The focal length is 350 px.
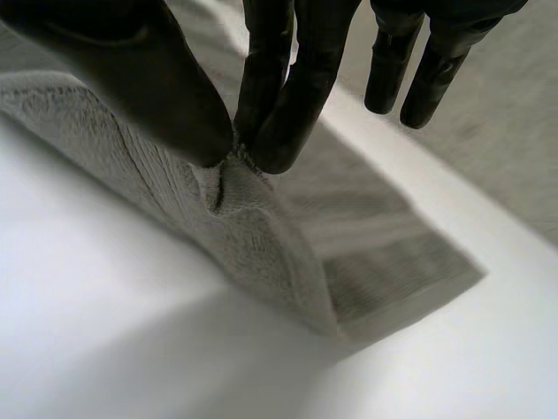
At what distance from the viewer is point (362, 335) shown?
0.226m

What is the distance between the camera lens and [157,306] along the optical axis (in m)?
0.180

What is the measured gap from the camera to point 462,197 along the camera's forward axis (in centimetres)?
55.6

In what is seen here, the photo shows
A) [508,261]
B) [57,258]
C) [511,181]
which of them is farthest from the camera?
[511,181]

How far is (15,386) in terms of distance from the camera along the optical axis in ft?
0.446

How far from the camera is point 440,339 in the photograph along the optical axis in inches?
10.02

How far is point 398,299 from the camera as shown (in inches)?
10.54

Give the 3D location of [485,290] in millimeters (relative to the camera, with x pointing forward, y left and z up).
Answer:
(344, -204, -81)

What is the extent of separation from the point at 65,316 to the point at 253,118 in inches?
4.92

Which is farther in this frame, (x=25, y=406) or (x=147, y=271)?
(x=147, y=271)

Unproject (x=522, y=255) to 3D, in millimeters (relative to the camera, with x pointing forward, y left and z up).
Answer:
(474, -333, -63)

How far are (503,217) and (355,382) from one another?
19.89 inches

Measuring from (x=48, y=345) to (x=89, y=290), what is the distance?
3.0cm

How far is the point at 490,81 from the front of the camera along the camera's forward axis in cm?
58.9

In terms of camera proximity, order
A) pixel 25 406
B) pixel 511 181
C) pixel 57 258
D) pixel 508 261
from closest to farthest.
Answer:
pixel 25 406 < pixel 57 258 < pixel 508 261 < pixel 511 181

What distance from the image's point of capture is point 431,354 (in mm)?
240

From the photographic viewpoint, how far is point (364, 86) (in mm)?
740

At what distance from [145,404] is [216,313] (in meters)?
0.055

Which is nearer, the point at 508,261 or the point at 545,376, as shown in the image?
the point at 545,376

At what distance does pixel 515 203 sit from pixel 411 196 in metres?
0.269

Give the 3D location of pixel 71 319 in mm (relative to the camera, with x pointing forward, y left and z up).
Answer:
(159, 96, -51)

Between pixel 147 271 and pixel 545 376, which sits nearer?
pixel 147 271

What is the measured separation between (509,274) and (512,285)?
0.079 feet
